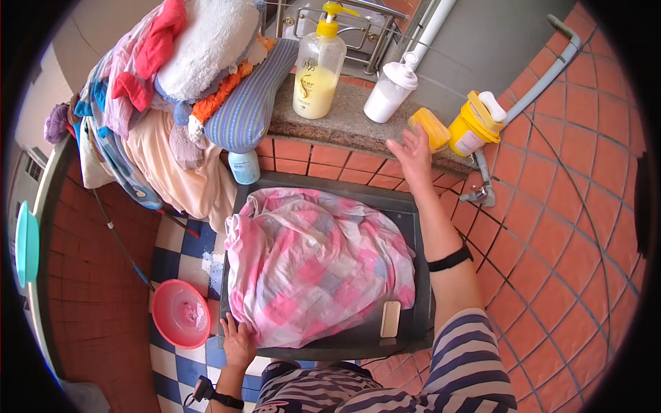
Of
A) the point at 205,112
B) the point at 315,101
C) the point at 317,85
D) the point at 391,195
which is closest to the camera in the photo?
the point at 205,112

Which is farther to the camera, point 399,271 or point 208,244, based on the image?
point 208,244

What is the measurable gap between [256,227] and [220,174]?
0.228 m

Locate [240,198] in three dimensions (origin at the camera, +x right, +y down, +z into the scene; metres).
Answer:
(-0.272, -0.023, 0.617)

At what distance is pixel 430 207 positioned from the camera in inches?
13.28

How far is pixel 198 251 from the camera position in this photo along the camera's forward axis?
1.171 metres

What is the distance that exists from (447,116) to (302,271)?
666mm

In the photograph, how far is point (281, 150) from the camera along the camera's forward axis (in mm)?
564

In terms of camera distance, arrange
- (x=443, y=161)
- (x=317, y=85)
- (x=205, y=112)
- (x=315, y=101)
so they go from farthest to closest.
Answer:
(x=443, y=161)
(x=315, y=101)
(x=317, y=85)
(x=205, y=112)

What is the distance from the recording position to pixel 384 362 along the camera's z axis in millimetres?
848

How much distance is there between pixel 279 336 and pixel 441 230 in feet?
1.503

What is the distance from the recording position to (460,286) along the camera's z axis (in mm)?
287

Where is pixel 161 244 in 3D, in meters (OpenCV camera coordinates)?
(-1.116, 0.254, 1.067)

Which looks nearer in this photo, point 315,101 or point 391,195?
point 315,101

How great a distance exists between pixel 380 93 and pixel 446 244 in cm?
33.3

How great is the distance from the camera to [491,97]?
35.9 cm

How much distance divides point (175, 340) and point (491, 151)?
5.581 feet

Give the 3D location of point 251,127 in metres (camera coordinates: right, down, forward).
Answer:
(-0.138, -0.141, 0.343)

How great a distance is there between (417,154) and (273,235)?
432 millimetres

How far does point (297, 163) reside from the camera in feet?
2.067

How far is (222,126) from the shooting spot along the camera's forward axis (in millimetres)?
332

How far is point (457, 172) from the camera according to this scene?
0.582m

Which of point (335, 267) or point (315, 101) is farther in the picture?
point (335, 267)
